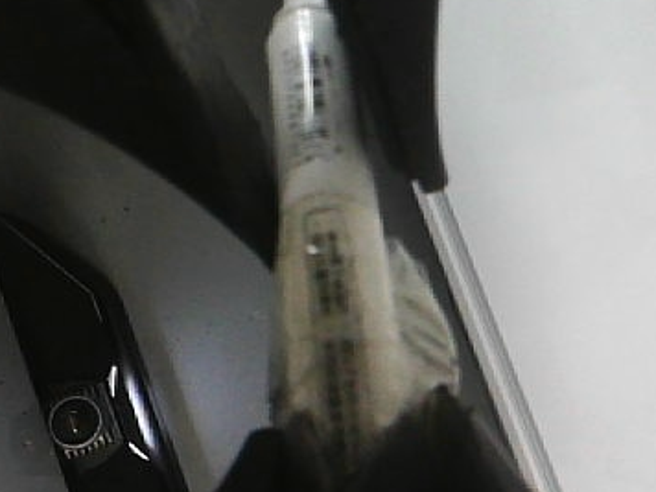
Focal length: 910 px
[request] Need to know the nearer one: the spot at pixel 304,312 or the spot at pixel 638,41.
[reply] the spot at pixel 304,312
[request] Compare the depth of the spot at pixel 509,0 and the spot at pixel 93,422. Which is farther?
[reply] the spot at pixel 93,422
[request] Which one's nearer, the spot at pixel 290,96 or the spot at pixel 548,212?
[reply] the spot at pixel 290,96
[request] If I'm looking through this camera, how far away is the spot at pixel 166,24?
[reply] 11.3 centimetres
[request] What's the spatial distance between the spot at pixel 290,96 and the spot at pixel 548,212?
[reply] 27.3 centimetres
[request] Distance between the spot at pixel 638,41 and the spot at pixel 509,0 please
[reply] 6.6 centimetres
